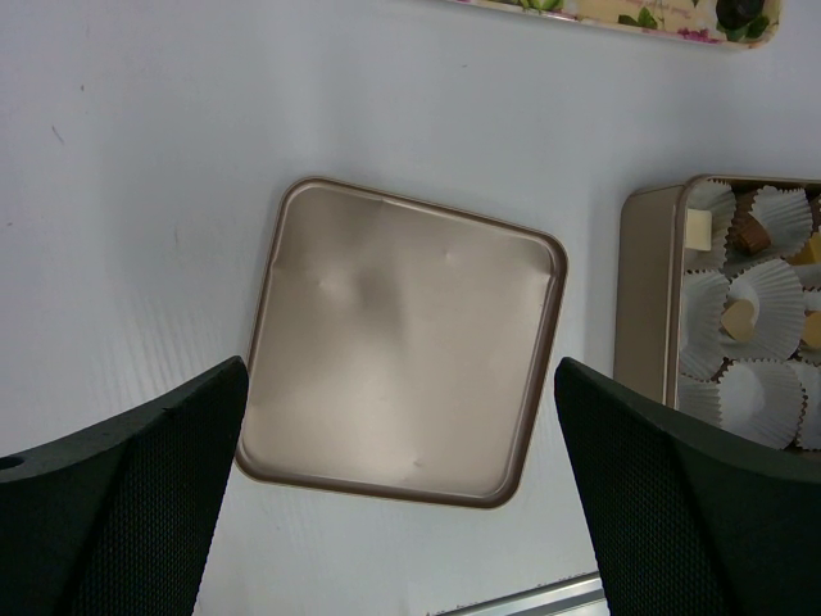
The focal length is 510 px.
Project the fingertip-to-tray at (408, 313) vector onto the approach axis: how long is it?
Answer:
Estimated 12.1 cm.
Side offset from my fingertips to the tray at (408, 313)?
Answer:
Roughly 0.2 cm right for the tray at (408, 313).
